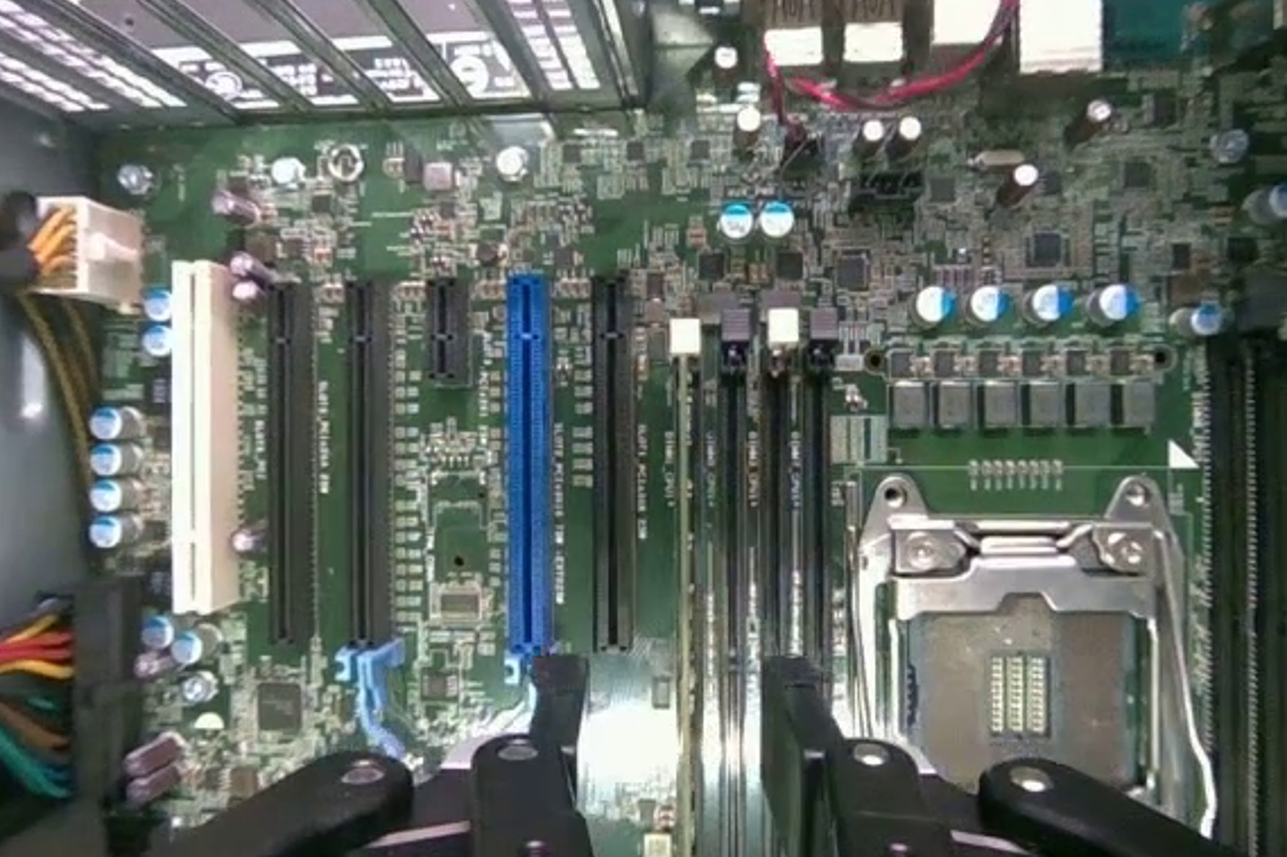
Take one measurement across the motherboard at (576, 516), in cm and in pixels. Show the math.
Actual size ≈ 27.5 cm
Opposite edges: (109, 552), (1214, 469)
Size in the image = sqrt((1214 - 109)^2 + (552 - 469)^2) = 1108 px
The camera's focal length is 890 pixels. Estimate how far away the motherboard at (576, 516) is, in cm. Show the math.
Distance from the camera = focal length * actual size / size in the image = 890 * 27.5 / 1108 = 22.1 cm
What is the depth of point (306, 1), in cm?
16.6
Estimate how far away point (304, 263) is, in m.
0.23
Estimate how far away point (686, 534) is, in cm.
21.6
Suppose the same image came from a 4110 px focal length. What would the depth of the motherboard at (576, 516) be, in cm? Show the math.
Distance from the camera = focal length * actual size / size in the image = 4110 * 27.5 / 1108 = 102.0 cm
